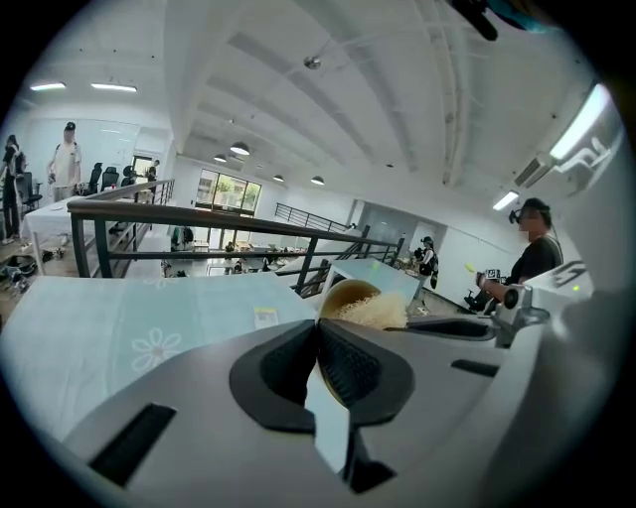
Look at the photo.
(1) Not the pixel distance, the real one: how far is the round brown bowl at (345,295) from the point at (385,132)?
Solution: Around 4.54 m.
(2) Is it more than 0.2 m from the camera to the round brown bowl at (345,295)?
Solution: Nope.
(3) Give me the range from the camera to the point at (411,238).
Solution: Around 5.05 m.
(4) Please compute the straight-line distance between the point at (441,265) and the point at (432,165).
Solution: Around 3.27 m.
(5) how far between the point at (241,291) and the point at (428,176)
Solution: Around 5.91 m.
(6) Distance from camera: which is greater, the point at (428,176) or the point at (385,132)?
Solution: The point at (428,176).
